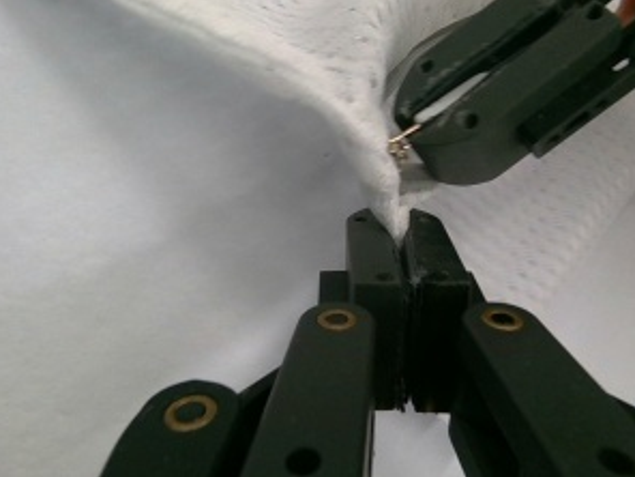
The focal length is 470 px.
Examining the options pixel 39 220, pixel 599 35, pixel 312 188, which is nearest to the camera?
pixel 599 35

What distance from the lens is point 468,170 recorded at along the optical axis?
0.10 meters

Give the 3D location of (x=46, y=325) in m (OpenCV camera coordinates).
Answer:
(-0.057, 0.018, 0.101)

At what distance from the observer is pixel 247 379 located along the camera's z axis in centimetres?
11.1

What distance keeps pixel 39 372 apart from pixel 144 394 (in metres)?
0.02

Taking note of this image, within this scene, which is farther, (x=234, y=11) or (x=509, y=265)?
(x=509, y=265)

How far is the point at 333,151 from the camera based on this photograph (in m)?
0.13

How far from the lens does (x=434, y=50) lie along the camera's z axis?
0.307 feet

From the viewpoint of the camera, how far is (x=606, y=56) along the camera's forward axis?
82 millimetres

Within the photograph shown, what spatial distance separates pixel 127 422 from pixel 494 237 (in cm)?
11.4

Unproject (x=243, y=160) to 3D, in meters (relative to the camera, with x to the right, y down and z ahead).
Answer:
(-0.019, -0.021, 0.124)

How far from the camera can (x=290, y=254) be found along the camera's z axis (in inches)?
4.80

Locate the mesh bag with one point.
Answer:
(318,48)

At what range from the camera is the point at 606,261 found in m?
0.16

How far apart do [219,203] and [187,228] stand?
0.01 metres

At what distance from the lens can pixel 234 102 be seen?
12.6 cm

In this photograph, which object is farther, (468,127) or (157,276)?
(157,276)

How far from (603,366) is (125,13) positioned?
7.03 inches
